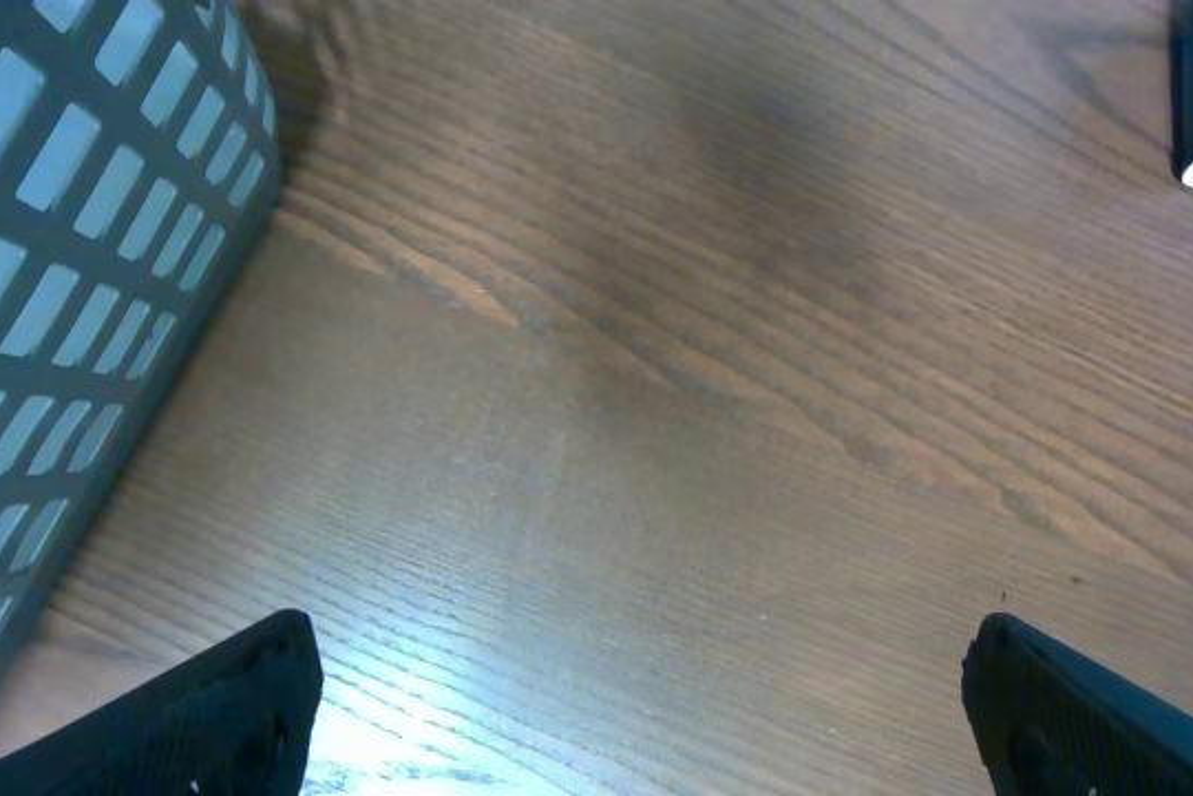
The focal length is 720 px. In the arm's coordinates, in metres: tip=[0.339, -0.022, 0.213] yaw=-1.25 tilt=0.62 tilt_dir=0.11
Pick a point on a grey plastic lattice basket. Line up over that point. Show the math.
Grey plastic lattice basket: pixel (104, 151)
Spot straight below the gripper: (559, 552)
Gap right in the image ≈ -0.131 m
Gap up in the image ≈ 0.115 m
Image right, in the arm's axes = (cos(yaw), sin(yaw)) = (cos(-1.25), sin(-1.25)) = (0.315, -0.949)
Image up, in the arm's axes = (-sin(yaw), cos(yaw)) = (0.949, 0.315)
Move = gap right * image right + gap up * image up = -0.131 * (0.315, -0.949) + 0.115 * (0.949, 0.315) = (0.068, 0.161) m
Target = tip + move = (0.339, -0.022) + (0.068, 0.161) = (0.407, 0.139) m
Distance to move = sqrt(0.068^2 + 0.161^2) = 0.175 m
Lined up already (within 0.02 m)? 0.175 >= 0.02, so no
